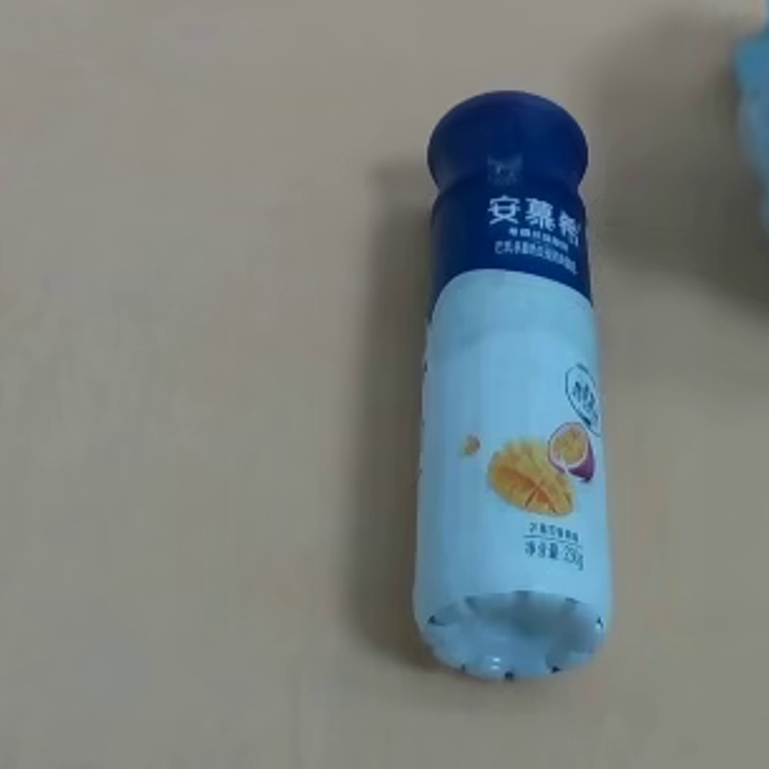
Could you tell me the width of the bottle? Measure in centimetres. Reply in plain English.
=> Looks like 4.7 centimeters.
